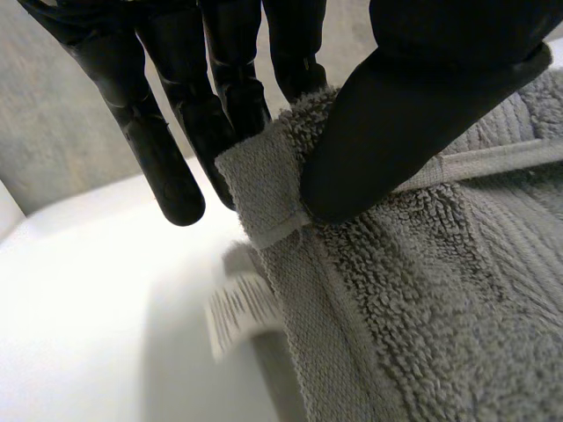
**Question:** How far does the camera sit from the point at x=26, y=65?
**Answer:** About 457 millimeters.

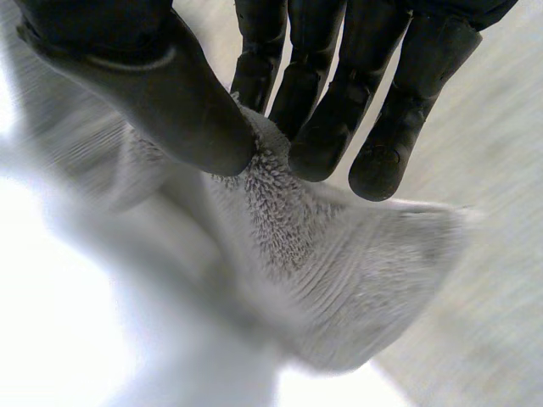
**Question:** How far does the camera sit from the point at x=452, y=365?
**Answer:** About 506 millimeters.

